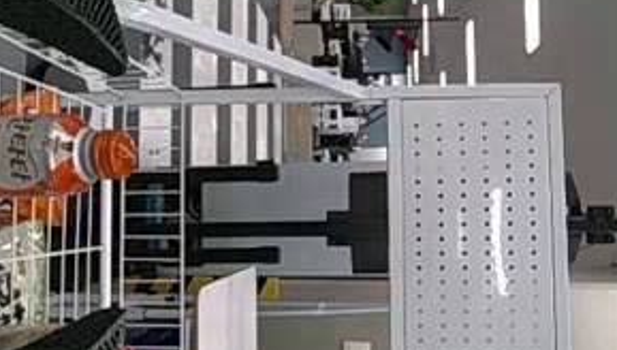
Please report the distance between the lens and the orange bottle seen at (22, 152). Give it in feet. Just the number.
1
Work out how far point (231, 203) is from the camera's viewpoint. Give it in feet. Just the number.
7
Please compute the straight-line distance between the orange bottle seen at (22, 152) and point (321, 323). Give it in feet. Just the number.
6
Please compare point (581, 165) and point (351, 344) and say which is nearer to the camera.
point (351, 344)
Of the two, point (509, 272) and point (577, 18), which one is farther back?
point (577, 18)
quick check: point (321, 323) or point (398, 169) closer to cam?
point (398, 169)
